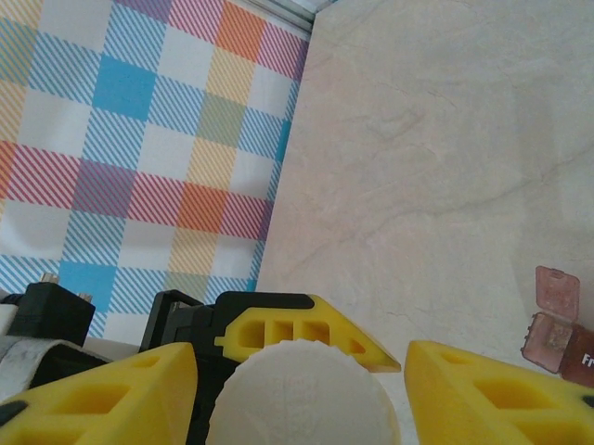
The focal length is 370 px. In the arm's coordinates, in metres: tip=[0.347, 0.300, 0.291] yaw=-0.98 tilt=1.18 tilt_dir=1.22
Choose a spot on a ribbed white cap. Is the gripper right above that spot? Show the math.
Ribbed white cap: at (302, 399)
Spot straight below the gripper: (298, 361)
Offset right in the image ≈ -0.001 m
Offset up in the image ≈ -0.008 m
Image right, in the arm's axes = (cos(yaw), sin(yaw)) = (cos(-0.98), sin(-0.98)) = (0.557, -0.830)
Image up, in the arm's axes = (-sin(yaw), cos(yaw)) = (0.830, 0.557)
Move = offset right × image right + offset up × image up = -0.001 × (0.557, -0.830) + (-0.008) × (0.830, 0.557) = (-0.007, -0.004) m
New position = tip + move = (0.347, 0.300) + (-0.007, -0.004) = (0.340, 0.296) m
Length of the move = √((-0.007)² + (-0.004)²) = 0.008 m
Lined up (within 0.02 m)? 0.008 < 0.02, so yes
